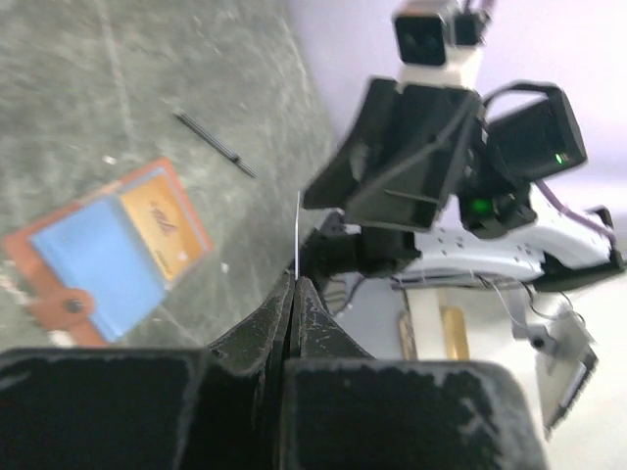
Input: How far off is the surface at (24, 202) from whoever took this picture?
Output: Depth: 10.1 inches.
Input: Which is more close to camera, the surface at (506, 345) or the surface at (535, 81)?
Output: I'd say the surface at (535, 81).
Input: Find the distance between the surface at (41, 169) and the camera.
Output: 10.6 inches from the camera.
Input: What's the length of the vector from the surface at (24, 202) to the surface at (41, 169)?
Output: About 1.1 inches apart.
